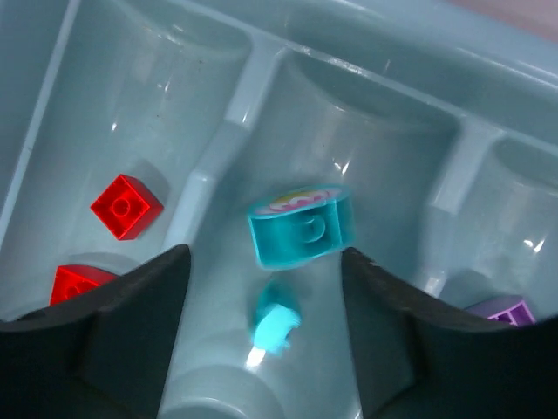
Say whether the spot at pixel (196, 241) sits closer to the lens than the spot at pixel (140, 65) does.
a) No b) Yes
b) Yes
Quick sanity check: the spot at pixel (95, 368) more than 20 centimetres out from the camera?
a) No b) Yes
a) No
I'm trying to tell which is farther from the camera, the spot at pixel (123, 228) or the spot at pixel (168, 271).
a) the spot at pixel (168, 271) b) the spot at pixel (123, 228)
b) the spot at pixel (123, 228)
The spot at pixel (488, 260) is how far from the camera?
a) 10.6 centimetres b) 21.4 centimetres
b) 21.4 centimetres
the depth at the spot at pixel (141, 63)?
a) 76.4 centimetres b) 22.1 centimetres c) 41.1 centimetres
b) 22.1 centimetres
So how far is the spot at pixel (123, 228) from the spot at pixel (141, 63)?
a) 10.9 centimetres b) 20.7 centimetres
a) 10.9 centimetres
